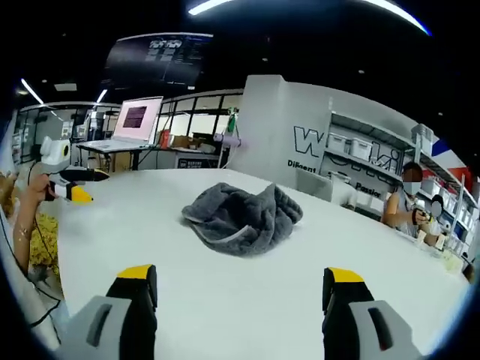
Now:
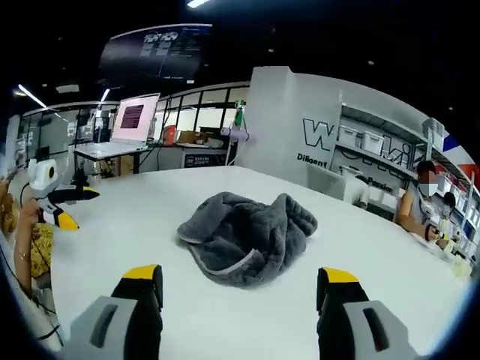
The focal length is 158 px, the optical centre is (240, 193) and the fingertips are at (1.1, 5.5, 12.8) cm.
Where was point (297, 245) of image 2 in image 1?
[284, 227]
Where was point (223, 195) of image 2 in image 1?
[221, 185]
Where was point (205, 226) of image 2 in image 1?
[206, 209]
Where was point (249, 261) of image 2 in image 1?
[244, 233]
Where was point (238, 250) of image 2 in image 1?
[234, 228]
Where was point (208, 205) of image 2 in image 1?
[207, 194]
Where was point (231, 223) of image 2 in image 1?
[227, 208]
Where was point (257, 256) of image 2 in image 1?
[251, 230]
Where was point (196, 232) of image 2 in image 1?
[199, 213]
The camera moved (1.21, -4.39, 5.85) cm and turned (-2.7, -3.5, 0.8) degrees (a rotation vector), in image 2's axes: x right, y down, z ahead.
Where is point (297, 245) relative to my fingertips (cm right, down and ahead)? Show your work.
Same point in image 1: (284, 227)
Lens distortion: too large to triangulate
Depth by eye ~ 29.8 cm
Right of the camera ~ 11.7 cm
Down from the camera ~ 10.8 cm
Offset = (right, down, depth) - fingertips = (11.7, 10.8, 29.8) - (1.1, 5.5, 12.8) = (10.6, 5.3, 17.0) cm
Would closing now pinch that exact spot? no
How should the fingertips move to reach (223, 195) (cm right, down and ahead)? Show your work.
Same point in image 1: (221, 185)
Lens distortion: small
Without the rotation = (221, 185) rotated by (2.7, 3.5, -0.8) degrees = (231, 178)
Disparity in y = 178 - 195 = -17 px
Pixels from centre = 178 - 193 = -15 px
Depth = (focal length * move down - pixels from centre * move ahead) / disparity = (158 * (-4.39) - (-15) * 5.85) / (-17) = (-693.62 - (-87.75)) / (-17) = -605.87 / (-17) = 35.6 cm
Right of the camera = (x - centre x) * depth / focal length = (223 - 240) * 35.6 / 158 = -3.8 cm
Down from the camera = (y - centre y) * depth / focal length = (195 - 193) * 35.6 / 158 = 0.5 cm
Offset = (right, down, depth) - fingertips = (-3.8, 0.5, 35.6) - (1.1, 5.5, 12.8) = (-4.9, -5.0, 22.8) cm
Would closing now pinch that exact spot? no
